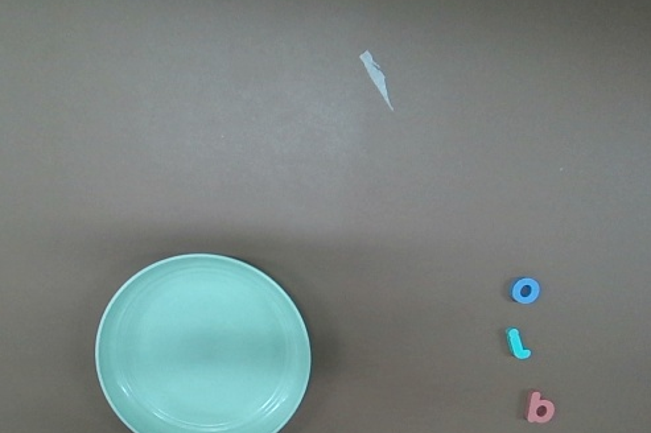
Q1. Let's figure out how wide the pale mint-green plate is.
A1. ~197 mm

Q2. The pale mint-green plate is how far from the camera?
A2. ~492 mm

